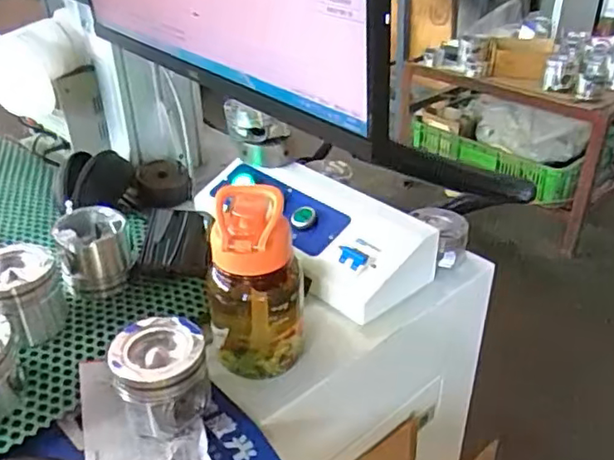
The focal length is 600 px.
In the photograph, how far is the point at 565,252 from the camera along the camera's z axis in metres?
1.874

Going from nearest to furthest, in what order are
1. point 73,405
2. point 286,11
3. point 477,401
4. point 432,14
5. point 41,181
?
point 286,11, point 73,405, point 41,181, point 477,401, point 432,14

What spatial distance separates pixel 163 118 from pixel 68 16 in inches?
7.41

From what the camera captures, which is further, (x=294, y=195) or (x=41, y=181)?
(x=41, y=181)

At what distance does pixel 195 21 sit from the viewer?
0.551 m

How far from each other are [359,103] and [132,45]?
1.163 feet

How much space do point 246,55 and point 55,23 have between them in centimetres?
47.1

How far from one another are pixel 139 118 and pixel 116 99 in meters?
0.041

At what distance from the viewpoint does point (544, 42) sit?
6.033 ft

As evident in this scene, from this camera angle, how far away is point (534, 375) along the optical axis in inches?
68.01

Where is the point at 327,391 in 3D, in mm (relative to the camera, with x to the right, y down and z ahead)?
(19, 155, 577)

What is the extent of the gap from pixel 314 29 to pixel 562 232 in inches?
63.87

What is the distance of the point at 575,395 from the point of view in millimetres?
1683

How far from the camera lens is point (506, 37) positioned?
76.22 inches

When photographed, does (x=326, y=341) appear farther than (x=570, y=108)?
No

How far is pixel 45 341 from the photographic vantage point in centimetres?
57.8

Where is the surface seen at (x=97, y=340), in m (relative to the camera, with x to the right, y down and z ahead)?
(-0.207, 0.109, 0.590)

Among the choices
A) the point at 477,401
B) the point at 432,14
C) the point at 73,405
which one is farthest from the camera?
the point at 432,14

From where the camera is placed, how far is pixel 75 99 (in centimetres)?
90.9

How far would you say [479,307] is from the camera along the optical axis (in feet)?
2.431

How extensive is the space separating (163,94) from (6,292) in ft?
1.309

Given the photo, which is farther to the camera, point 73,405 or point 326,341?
point 326,341

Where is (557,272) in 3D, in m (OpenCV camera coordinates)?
(0.788, 0.133, 1.906)
